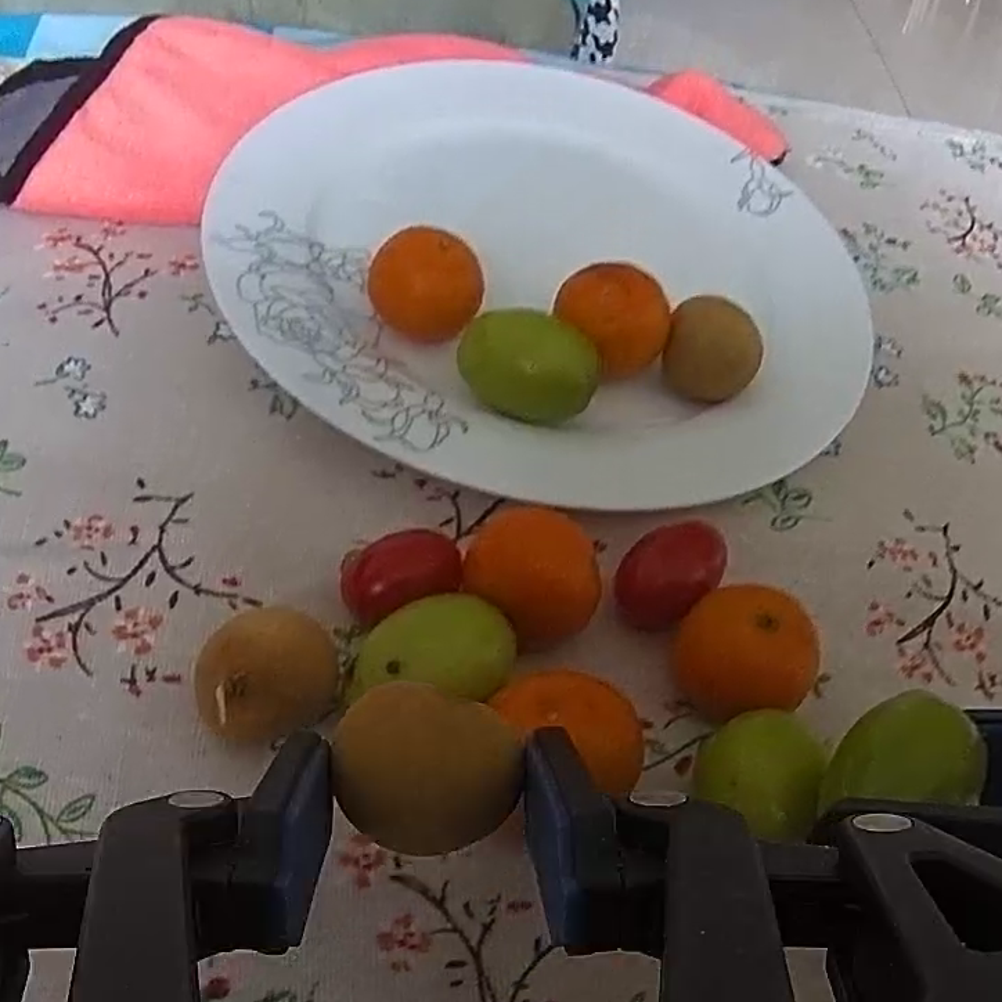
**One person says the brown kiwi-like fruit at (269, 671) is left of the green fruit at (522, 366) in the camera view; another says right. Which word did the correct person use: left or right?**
Left.

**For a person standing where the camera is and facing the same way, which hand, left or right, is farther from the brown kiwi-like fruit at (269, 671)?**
Right.

